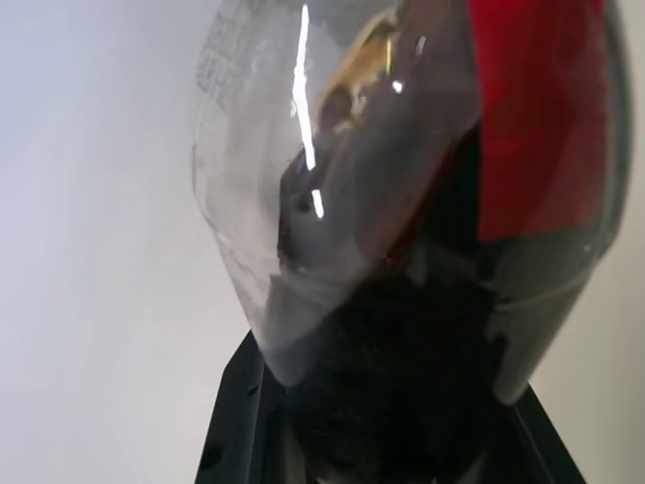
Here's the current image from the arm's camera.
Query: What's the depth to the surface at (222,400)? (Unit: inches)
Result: About 2.6 in from the camera.
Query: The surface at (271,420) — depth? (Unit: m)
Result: Approximately 0.062 m.
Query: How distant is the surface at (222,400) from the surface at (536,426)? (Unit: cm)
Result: Just about 5.3 cm.
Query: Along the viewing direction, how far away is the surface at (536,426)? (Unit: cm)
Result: Its depth is about 6.6 cm.
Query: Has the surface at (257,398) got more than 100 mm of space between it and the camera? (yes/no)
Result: No
